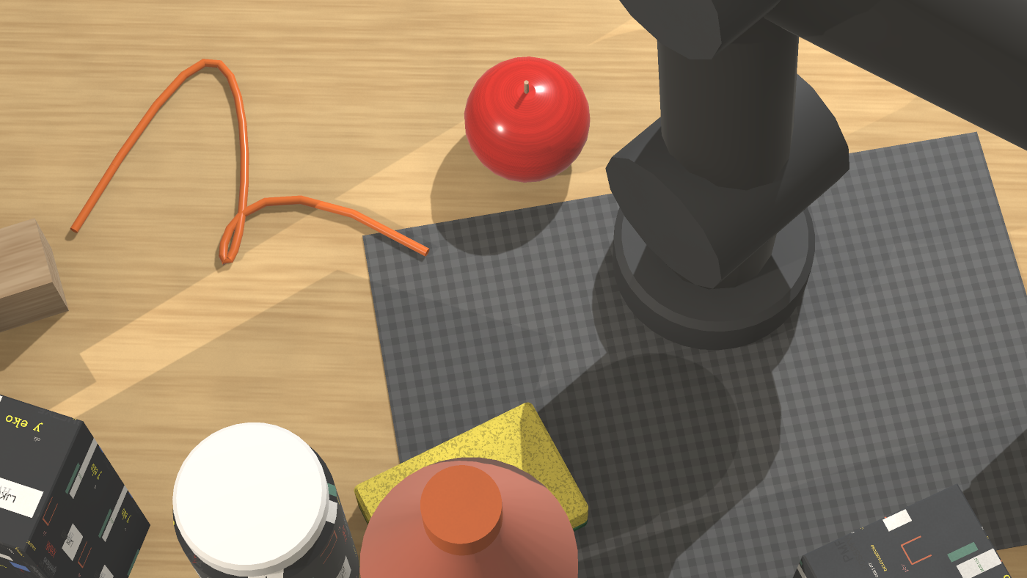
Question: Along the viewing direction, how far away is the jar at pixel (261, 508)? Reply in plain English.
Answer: The jar at pixel (261, 508) has a depth from the camera of 90.5 cm.

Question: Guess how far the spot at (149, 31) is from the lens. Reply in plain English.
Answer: The distance from the camera to the spot at (149, 31) comes out to 117.1 cm.

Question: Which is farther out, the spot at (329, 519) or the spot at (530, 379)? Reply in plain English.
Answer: Between the spot at (329, 519) and the spot at (530, 379), the greater distance from the camera belongs to the spot at (530, 379).

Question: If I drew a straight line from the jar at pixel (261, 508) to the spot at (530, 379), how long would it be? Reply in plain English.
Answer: Measured point to point, the jar at pixel (261, 508) and the spot at (530, 379) are 22.0 cm apart.

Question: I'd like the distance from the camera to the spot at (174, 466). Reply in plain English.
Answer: The spot at (174, 466) appears at a camera distance of 106.6 cm.

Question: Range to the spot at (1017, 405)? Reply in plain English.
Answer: In this image, the depth of the spot at (1017, 405) is roughly 107.1 cm.

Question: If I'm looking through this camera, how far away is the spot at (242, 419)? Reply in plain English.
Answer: Relative to the camera, the spot at (242, 419) sits at a depth of 107.6 cm.

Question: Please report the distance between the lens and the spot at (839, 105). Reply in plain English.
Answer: The spot at (839, 105) appears at a camera distance of 114.5 cm.

